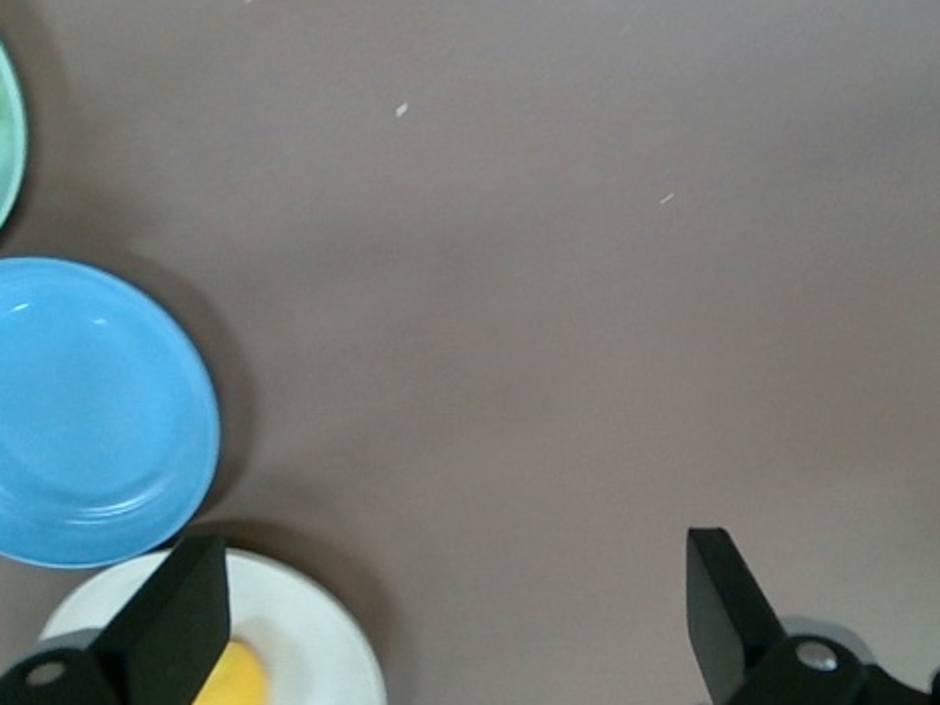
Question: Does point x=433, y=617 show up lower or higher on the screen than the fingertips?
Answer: In the picture, point x=433, y=617 appears lower than the fingertips.

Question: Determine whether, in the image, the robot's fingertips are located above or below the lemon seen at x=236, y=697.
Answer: In the image, the robot's fingertips are above the lemon seen at x=236, y=697.

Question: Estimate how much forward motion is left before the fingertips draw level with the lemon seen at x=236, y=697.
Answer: Around 284mm forward.

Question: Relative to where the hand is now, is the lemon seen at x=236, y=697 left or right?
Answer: Hmm, left.

